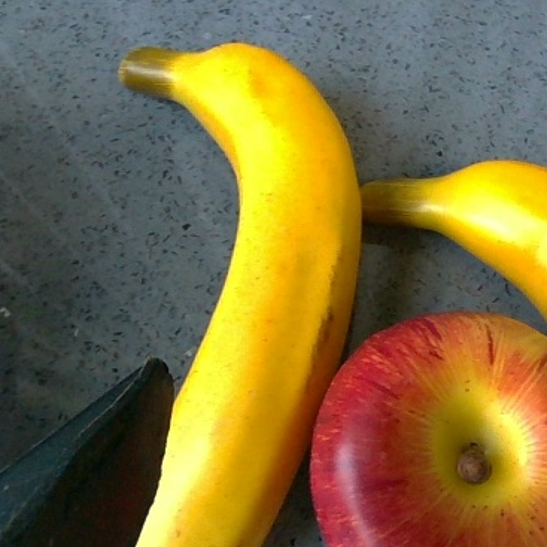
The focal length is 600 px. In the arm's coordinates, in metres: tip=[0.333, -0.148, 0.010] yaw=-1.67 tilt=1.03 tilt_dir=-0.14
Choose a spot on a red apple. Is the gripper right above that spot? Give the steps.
Red apple: pixel (470, 459)
Going straight down, the gripper lands at: (385, 419)
Offset right in the picture: about 0.018 m
Offset up in the picture: about -0.008 m
Picture right, in the arm's axes = (cos(yaw), sin(yaw)) = (cos(-1.67), sin(-1.67)) = (-0.099, -0.995)
Picture up, in the arm's axes = (-sin(yaw), cos(yaw)) = (0.995, -0.099)
Move = offset right * picture right + offset up * picture up = 0.018 * (-0.099, -0.995) + (-0.008) * (0.995, -0.099) = (-0.010, -0.017) m
Target = tip + move = (0.333, -0.148) + (-0.010, -0.017) = (0.323, -0.165) m
Length of the move = sqrt((-0.010)^2 + (-0.017)^2) = 0.01972 m
Lined up (within 0.02 m)? 0.01972 < 0.02, so yes
